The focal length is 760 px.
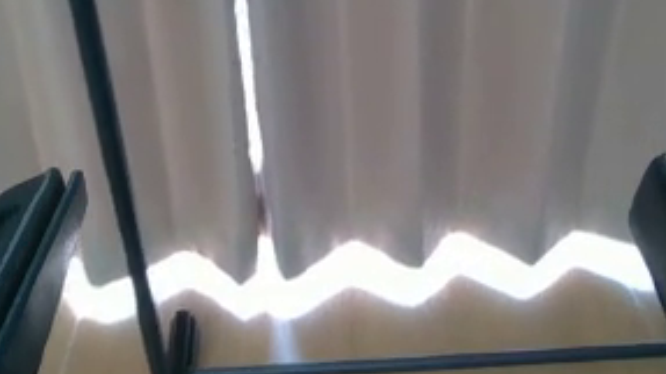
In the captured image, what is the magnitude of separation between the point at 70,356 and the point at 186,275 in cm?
21.4

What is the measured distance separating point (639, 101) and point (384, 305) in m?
0.453

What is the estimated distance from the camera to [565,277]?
115.9cm

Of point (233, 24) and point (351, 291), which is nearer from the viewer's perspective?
point (233, 24)

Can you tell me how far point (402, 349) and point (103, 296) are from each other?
1.521ft

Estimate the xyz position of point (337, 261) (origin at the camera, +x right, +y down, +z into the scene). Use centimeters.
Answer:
(0.7, 11.5, 117.1)

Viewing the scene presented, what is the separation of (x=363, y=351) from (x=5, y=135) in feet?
1.930

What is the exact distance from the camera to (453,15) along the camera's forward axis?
958mm

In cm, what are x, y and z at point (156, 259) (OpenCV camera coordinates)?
(-27.5, 11.2, 116.7)

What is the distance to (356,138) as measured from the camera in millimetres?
1065

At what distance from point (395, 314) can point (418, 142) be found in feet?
0.843

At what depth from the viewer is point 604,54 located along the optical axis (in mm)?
998

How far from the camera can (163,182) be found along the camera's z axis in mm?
1104

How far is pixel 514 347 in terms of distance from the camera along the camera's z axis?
1.051 meters

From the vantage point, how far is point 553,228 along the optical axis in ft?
3.733

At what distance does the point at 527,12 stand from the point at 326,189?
36.4cm

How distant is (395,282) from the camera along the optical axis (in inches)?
45.52

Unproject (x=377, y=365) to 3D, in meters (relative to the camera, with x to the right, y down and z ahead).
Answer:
(0.060, 0.243, 1.023)

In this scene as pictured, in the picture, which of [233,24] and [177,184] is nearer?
[233,24]

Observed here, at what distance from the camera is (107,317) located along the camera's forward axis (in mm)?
1115

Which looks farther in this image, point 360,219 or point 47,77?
point 360,219
